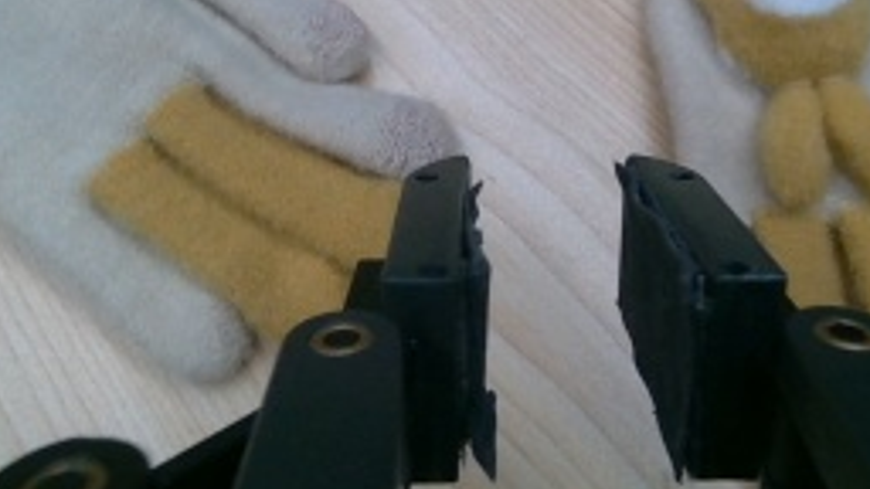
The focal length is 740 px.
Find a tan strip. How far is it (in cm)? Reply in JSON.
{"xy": [293, 188], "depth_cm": 16.3}
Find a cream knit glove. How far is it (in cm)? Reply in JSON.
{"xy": [18, 1], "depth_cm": 17.0}
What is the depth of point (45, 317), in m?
0.159
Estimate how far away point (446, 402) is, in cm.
7.7
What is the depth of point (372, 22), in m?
0.196
